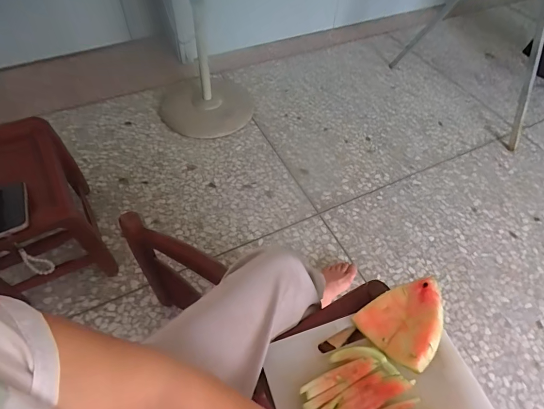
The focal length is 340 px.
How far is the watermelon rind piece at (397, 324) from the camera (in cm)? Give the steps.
Endpoints: (419, 279), (418, 373)
Real span ≈ 14.6 cm
Span in pixels = √((419 − 418)² + (373 − 279)²) = 94 px
Distance from the camera = focal length × real span ÷ span in pixels = 340 × 14.6 ÷ 94 = 52.8 cm
